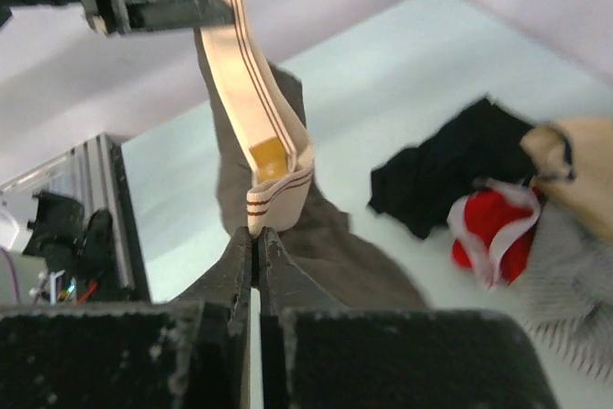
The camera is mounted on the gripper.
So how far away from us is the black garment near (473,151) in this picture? 49.4 cm
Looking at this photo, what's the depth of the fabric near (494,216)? 42.5 cm
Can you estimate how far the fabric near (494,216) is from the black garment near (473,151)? 10.4 cm
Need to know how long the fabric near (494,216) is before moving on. 11.2 cm
